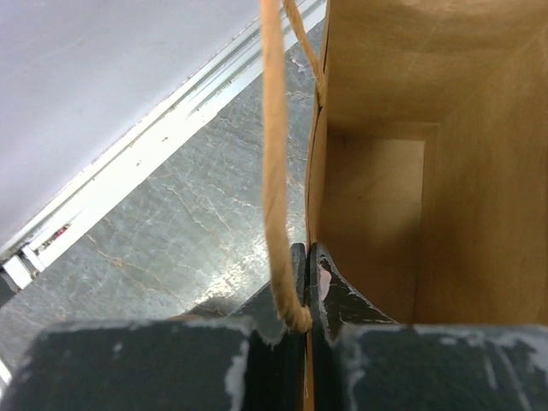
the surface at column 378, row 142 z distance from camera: 32.7 cm
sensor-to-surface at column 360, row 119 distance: 29.7 cm
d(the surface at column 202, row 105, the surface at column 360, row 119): 21.9 cm
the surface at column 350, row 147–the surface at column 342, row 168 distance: 2.0 cm
